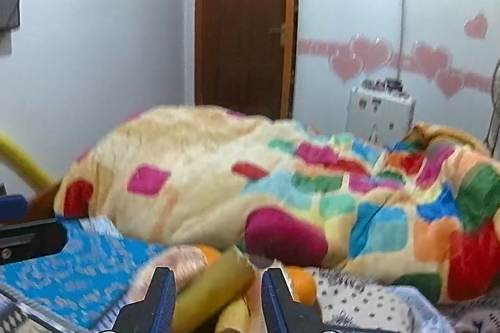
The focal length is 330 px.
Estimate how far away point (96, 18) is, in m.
1.613
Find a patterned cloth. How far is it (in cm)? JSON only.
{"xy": [431, 215], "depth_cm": 60.1}
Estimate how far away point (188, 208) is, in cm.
65.9
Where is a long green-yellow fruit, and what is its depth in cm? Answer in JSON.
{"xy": [214, 289], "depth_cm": 29.6}
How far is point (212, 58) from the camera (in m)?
2.704
